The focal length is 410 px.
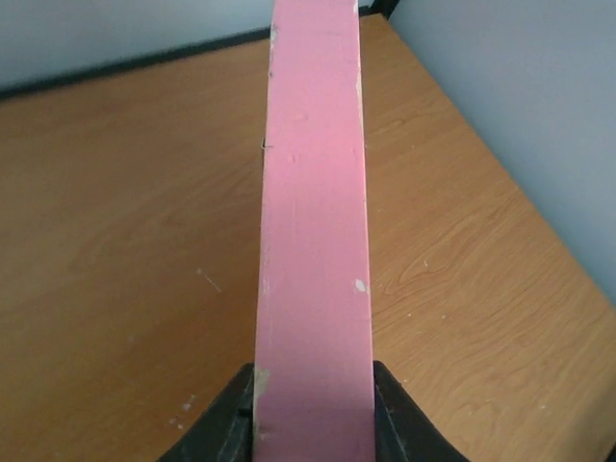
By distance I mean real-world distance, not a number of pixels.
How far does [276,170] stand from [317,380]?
0.130 feet

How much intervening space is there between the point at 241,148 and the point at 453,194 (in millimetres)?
303

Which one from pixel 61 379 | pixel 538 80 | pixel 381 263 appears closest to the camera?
pixel 61 379

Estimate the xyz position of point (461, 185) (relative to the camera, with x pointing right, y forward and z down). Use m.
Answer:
(0.223, 0.593, -0.066)

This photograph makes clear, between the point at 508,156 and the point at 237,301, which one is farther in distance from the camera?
the point at 508,156

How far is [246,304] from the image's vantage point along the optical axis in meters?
0.415

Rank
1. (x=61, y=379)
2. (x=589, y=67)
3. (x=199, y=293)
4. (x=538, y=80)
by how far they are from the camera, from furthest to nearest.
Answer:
1. (x=538, y=80)
2. (x=589, y=67)
3. (x=199, y=293)
4. (x=61, y=379)

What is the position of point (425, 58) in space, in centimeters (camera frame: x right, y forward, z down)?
(20.6, 72.0, -30.3)

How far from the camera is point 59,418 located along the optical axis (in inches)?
12.79

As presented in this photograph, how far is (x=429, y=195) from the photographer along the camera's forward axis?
22.16 inches

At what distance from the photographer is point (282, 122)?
0.274ft

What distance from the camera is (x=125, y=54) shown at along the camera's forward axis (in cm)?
51.1

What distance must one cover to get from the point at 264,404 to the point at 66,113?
466 mm

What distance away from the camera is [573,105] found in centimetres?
57.4

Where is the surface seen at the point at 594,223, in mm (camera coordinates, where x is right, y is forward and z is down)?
(435, 614, -12)

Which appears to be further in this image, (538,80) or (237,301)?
(538,80)

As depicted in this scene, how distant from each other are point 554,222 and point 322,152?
702mm

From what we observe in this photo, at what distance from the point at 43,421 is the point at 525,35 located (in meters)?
0.732

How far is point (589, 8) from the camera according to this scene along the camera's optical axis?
1.700ft

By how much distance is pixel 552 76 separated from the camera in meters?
0.579

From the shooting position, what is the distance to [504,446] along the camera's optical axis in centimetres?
45.3

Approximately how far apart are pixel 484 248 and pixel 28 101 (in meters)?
0.575
